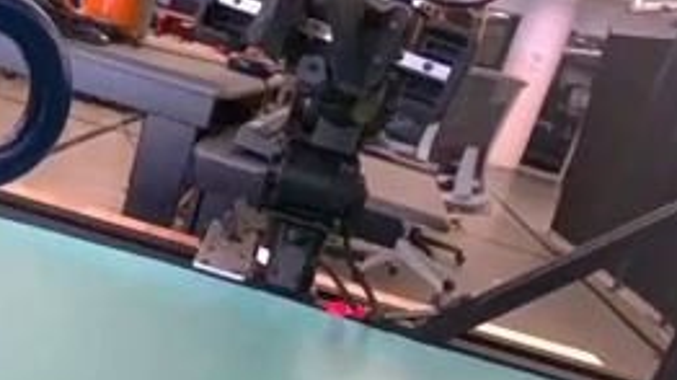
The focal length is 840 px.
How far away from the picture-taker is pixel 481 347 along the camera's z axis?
826 mm

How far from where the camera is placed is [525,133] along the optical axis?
406.7 centimetres

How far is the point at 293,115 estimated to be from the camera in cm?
74.2

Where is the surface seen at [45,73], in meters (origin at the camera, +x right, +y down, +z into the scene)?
(-0.089, -0.036, 0.250)

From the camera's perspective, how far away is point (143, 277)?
0.69 meters

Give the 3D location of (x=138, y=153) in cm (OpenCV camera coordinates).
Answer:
(-28.9, -5.4, 119.8)

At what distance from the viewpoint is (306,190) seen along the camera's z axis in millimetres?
747

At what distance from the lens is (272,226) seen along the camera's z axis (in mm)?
776

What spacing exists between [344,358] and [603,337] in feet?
1.19

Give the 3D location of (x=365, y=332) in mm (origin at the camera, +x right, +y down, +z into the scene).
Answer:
(22, 126, 749)

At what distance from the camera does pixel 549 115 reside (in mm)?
4046

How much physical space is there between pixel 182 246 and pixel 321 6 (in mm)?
316

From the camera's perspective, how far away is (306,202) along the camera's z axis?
75.6cm

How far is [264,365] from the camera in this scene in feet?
1.98
